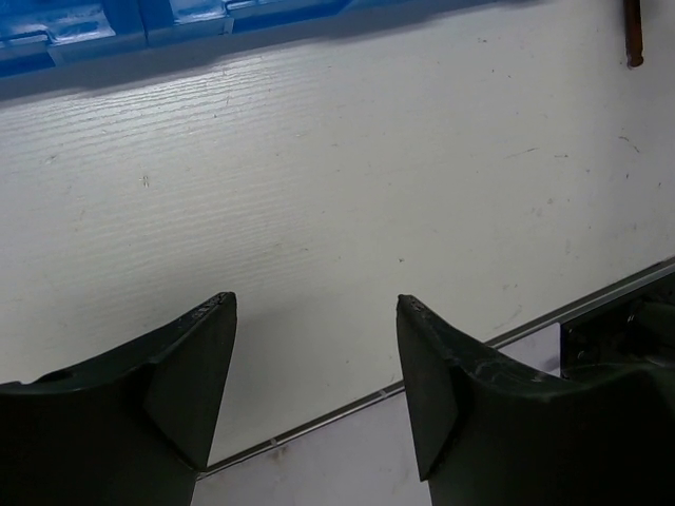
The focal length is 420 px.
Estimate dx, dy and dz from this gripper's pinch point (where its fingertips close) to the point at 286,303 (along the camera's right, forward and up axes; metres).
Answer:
(-0.025, 0.144, -0.016)

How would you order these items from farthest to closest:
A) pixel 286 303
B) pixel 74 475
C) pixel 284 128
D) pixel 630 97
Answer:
1. pixel 630 97
2. pixel 286 303
3. pixel 284 128
4. pixel 74 475

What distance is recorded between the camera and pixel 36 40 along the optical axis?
17.5 centimetres

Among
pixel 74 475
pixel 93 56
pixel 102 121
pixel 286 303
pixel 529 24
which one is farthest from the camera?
pixel 529 24

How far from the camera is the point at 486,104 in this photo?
32.4cm

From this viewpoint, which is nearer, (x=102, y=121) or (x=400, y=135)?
(x=102, y=121)

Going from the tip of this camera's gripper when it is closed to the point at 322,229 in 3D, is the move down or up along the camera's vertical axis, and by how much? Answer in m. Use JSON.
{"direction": "up", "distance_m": 0.036}

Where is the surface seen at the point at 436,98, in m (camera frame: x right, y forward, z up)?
(0.079, 0.306, 0.118)

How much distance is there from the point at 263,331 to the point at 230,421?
70mm

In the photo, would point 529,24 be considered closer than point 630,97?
Yes

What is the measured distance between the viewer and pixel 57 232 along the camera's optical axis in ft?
0.769

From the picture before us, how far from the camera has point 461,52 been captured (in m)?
0.307

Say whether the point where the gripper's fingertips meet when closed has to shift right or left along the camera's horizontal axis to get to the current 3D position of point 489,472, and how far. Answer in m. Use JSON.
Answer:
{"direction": "right", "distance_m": 0.031}

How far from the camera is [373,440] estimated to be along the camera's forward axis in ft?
1.120

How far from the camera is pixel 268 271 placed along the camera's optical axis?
284mm

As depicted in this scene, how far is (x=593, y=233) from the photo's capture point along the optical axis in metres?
0.395

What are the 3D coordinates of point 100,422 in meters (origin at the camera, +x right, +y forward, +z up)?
(-0.036, 0.064, -0.026)

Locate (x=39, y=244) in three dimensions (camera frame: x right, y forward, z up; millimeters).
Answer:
(-164, 232, 7)

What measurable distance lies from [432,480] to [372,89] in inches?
10.02

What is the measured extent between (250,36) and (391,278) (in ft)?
0.634

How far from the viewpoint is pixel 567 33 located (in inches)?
13.35

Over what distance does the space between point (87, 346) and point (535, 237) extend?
36.0 centimetres

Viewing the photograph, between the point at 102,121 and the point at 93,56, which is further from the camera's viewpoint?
the point at 102,121

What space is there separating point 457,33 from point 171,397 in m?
0.316

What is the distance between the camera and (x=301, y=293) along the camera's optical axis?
296 millimetres

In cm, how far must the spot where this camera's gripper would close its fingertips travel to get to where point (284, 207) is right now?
14.2

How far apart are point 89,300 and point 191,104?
0.133 metres
